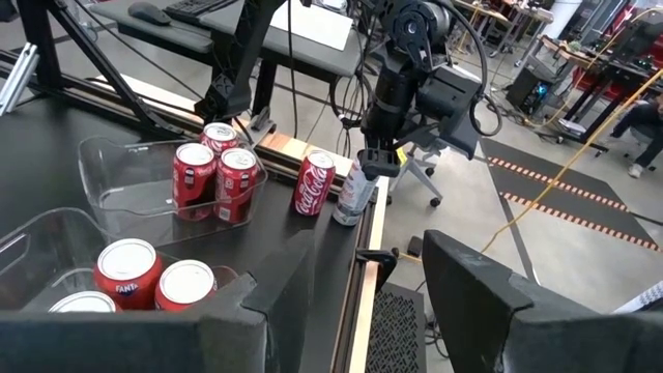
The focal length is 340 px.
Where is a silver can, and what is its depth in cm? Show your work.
Pixel: (352, 197)
Endpoints: (342, 187), (368, 200)
Size in pixels = sqrt((368 - 342)^2 + (200 - 187)^2) = 29 px
True size: about 5.5 cm
Distance from the camera = focal length * true size / size in pixels = 340 * 5.5 / 29 = 64.5 cm
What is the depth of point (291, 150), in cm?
80.9
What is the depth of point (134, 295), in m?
0.353
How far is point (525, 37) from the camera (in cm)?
554.9
